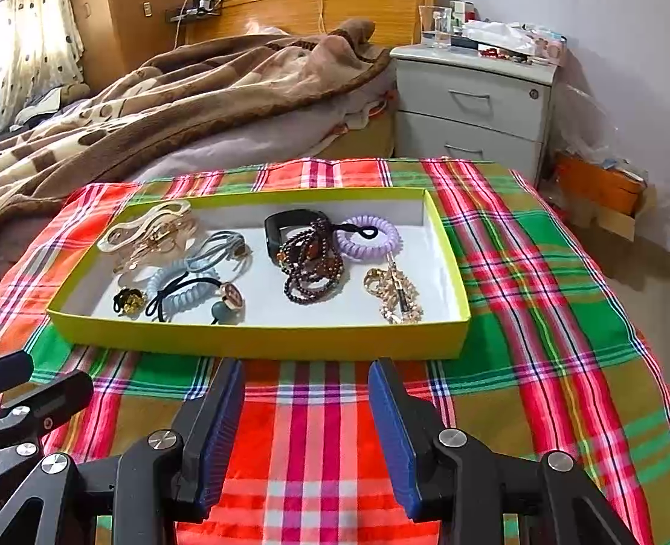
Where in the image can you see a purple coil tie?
(370, 235)

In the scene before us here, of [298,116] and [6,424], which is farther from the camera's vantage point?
[298,116]

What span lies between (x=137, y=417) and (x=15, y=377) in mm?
76

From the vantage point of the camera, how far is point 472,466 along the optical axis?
0.068 meters

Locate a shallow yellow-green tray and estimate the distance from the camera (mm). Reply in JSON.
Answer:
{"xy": [258, 338], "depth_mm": 199}

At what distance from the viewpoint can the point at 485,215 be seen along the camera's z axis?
0.319 metres

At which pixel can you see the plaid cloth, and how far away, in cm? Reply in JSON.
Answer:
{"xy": [319, 504], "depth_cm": 14.9}

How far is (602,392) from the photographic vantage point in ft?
0.586

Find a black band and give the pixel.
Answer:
(289, 229)

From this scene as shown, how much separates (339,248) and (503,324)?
0.447 feet

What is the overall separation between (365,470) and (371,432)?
2.1cm

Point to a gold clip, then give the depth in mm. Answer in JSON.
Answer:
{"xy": [394, 296], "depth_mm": 250}

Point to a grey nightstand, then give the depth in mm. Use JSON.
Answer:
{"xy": [476, 111], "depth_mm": 782}

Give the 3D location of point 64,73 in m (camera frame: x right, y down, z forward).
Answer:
(-1.780, -1.358, 1.735)

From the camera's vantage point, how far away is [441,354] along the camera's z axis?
206 millimetres

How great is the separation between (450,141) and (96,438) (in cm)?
92.1

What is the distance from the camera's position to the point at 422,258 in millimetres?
280

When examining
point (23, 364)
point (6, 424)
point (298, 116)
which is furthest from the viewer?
point (298, 116)

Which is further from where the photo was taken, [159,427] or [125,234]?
[125,234]

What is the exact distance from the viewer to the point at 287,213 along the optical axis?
315 millimetres

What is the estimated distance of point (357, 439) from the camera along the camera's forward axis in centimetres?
17.5

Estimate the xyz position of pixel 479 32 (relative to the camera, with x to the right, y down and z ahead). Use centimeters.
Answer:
(41.5, -65.8, 82.0)

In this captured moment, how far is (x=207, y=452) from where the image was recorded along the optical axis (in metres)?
0.073
